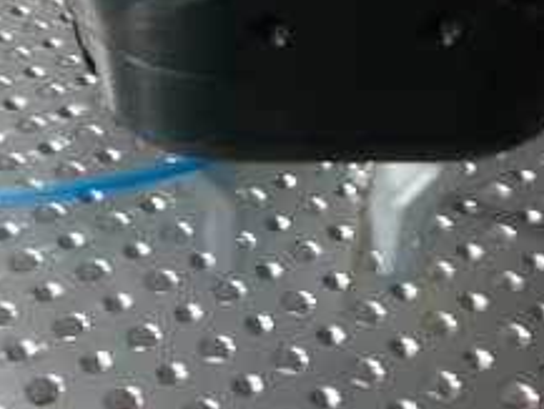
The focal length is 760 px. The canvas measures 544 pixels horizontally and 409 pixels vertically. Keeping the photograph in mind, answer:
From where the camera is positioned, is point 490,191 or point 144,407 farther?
point 490,191

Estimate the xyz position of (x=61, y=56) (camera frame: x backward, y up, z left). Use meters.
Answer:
(-0.293, 0.057, 0.081)

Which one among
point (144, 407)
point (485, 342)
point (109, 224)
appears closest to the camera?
point (144, 407)

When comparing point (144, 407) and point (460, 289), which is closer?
point (144, 407)

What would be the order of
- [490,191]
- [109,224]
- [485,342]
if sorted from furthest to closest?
[490,191] → [109,224] → [485,342]

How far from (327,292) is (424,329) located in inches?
1.15

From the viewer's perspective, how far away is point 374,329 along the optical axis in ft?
0.695

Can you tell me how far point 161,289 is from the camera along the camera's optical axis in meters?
0.220

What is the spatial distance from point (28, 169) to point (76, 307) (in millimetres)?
61

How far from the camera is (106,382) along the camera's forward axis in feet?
0.629

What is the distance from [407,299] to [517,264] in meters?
0.039

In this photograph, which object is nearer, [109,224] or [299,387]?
[299,387]

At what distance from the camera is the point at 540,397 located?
20.0cm

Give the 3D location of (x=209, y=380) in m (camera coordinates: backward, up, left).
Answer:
(-0.195, -0.045, 0.016)

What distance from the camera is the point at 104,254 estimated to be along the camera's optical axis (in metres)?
0.223

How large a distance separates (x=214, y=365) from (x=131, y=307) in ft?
0.096

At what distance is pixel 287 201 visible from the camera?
0.808ft

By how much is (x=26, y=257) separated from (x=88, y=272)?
19mm

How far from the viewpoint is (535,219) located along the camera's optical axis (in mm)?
252

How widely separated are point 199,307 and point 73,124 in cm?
9.1

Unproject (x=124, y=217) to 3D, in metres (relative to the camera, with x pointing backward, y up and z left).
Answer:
(-0.235, -0.004, 0.046)

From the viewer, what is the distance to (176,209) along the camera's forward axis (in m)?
0.239

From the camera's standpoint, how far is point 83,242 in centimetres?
22.7
